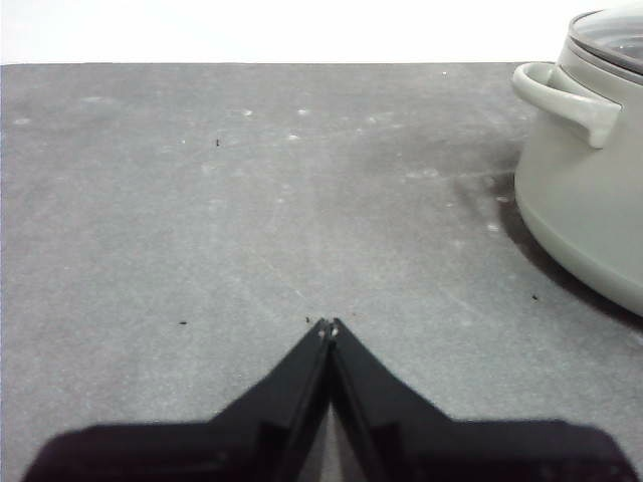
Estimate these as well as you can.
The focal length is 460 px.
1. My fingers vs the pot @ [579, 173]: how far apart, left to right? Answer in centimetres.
right by 14.3
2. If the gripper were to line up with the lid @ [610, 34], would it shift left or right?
right
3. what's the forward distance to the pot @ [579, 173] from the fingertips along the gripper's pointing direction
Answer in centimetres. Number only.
14.4
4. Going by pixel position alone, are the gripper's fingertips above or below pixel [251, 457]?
above
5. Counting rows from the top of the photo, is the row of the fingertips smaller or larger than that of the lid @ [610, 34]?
larger
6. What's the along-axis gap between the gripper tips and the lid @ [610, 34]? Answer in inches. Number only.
9.6
